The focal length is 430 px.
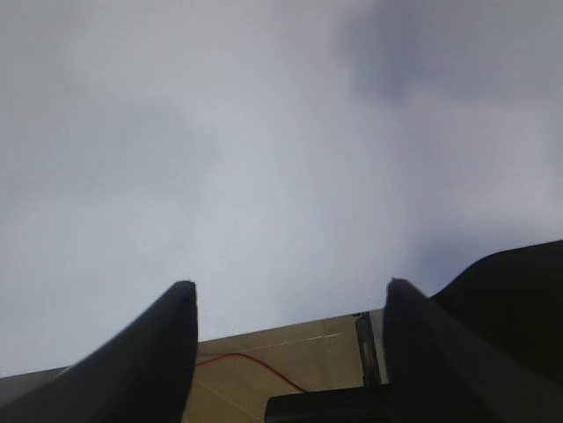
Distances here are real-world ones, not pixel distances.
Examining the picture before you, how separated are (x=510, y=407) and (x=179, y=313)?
0.223ft

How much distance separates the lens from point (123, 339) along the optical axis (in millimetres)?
86

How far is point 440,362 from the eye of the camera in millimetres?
84

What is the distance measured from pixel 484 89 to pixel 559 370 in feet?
0.636

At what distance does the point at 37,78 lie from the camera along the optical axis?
0.987ft

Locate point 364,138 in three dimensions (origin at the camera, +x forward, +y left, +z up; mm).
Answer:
(287, -55, 39)

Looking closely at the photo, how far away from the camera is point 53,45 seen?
296 millimetres

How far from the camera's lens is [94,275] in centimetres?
32.1

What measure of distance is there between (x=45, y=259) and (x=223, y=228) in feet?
0.449

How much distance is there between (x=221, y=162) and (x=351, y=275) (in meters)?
0.120

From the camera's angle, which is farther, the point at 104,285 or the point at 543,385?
the point at 104,285

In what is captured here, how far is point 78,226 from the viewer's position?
1.036 ft

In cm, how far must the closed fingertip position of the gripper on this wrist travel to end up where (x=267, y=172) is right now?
18.3

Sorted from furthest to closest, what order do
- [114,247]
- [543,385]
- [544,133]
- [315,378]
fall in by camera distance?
1. [315,378]
2. [114,247]
3. [544,133]
4. [543,385]

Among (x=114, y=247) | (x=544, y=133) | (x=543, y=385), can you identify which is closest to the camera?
(x=543, y=385)

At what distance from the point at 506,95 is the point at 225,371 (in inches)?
43.50

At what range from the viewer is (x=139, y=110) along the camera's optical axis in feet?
0.977

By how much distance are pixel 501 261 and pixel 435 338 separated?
0.769 feet

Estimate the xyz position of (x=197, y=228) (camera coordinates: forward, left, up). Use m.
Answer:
(0.308, 0.060, -0.022)

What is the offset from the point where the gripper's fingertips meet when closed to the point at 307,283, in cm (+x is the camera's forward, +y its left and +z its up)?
(18.7, -1.6, -2.9)

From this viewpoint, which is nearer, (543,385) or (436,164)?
(543,385)

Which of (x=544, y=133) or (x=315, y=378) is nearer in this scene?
(x=544, y=133)

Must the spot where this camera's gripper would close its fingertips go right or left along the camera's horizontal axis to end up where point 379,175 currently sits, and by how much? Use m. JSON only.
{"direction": "right", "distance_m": 0.063}

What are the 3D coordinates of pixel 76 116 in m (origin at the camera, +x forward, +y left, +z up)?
(0.303, 0.142, 0.056)

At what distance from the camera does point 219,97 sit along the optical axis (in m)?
0.291

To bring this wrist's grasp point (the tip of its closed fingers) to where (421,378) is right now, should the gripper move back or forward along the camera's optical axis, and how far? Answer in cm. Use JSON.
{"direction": "back", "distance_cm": 2.7}

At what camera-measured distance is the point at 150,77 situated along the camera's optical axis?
0.963 ft
